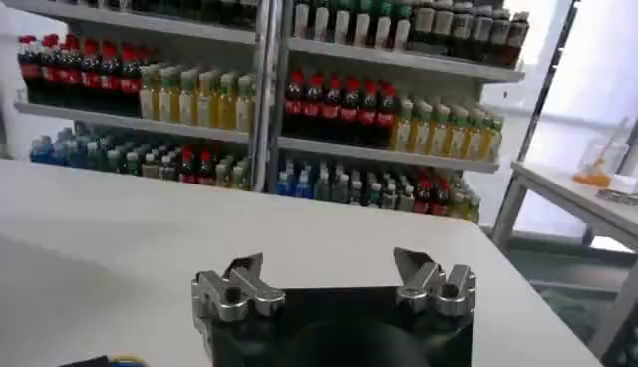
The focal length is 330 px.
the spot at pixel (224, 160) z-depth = 54.5 in
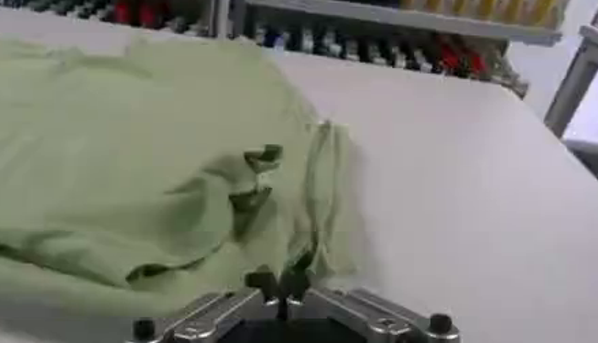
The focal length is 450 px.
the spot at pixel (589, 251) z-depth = 13.7 in
